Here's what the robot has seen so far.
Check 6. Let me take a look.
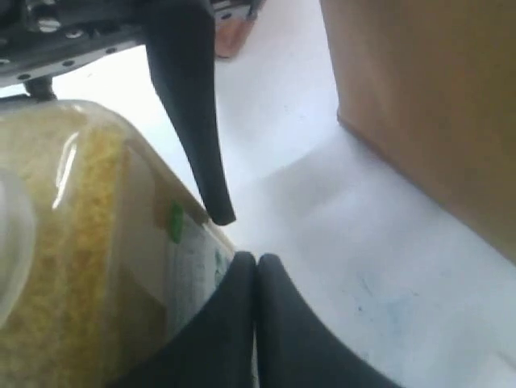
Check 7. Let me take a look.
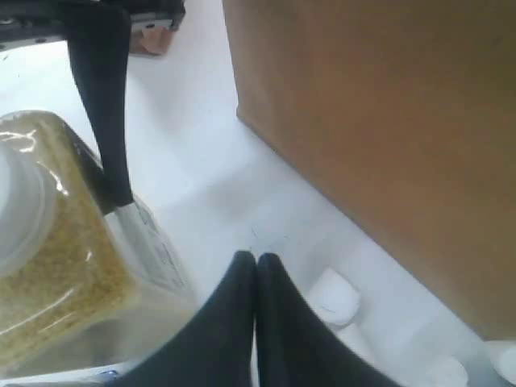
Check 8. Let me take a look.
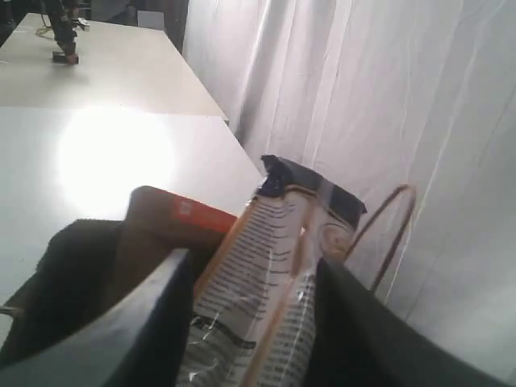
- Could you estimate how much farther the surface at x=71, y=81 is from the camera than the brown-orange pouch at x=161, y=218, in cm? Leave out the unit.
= 105.0
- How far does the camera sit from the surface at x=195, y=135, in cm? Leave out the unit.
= 107.8
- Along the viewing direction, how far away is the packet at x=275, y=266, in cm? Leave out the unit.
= 23.7
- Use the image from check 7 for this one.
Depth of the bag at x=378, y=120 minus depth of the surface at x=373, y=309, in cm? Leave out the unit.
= -8.8
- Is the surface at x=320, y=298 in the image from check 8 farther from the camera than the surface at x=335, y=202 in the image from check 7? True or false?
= false
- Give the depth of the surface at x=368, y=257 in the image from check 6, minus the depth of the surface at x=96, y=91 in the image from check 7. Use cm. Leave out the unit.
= 4.2
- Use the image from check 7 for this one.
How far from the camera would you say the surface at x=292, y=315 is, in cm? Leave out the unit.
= 8.3
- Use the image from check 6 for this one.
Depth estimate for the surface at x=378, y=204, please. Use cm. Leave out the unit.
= 19.2
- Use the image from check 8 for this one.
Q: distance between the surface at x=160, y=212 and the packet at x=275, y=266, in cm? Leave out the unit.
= 7.5
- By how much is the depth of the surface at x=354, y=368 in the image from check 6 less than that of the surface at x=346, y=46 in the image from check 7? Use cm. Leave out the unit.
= 6.7
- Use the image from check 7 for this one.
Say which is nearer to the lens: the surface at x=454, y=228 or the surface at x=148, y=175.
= surface at x=454, y=228
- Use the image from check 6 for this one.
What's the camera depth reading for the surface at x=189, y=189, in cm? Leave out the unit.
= 23.1
